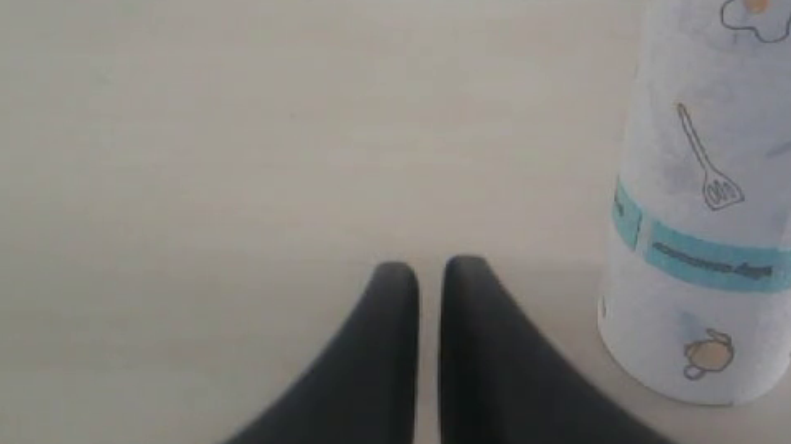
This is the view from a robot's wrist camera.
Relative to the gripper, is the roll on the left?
No.
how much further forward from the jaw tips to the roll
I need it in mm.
Roughly 145 millimeters.
